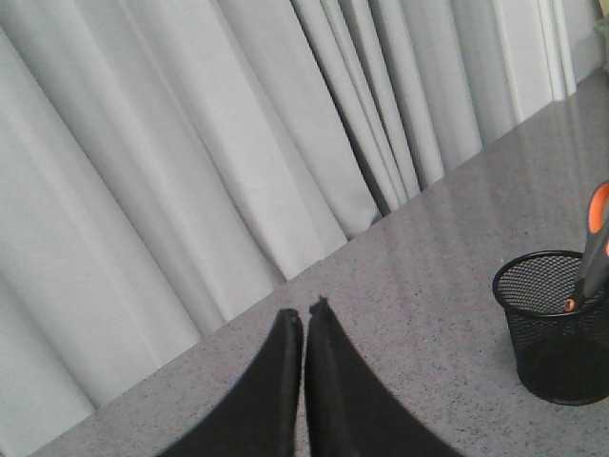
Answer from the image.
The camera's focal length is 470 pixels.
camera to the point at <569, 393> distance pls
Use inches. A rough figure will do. 15
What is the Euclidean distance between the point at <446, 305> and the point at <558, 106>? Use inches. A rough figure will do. 26
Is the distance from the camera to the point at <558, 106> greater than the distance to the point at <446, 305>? yes
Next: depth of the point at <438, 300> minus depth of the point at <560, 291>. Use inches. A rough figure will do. 6
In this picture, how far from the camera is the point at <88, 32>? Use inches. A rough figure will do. 21
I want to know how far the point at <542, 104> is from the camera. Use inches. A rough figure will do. 40
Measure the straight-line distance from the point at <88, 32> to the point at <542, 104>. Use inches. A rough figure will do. 36
